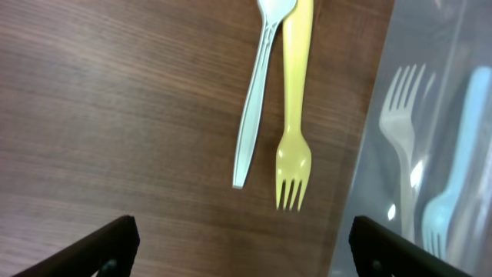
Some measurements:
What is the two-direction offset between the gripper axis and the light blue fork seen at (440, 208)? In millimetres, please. 161 mm to the right, 69 mm down
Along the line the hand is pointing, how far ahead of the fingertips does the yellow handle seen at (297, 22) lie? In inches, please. 4.8 in
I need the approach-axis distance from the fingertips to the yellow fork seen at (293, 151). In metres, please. 0.085 m
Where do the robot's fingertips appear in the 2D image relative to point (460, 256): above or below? above
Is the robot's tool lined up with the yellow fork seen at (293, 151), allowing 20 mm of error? no
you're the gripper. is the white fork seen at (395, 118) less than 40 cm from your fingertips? yes
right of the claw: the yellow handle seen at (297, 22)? yes
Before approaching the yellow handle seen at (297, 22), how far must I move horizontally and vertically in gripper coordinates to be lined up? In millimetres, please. 37 mm to the right, 69 mm up
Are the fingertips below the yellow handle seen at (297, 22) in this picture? yes
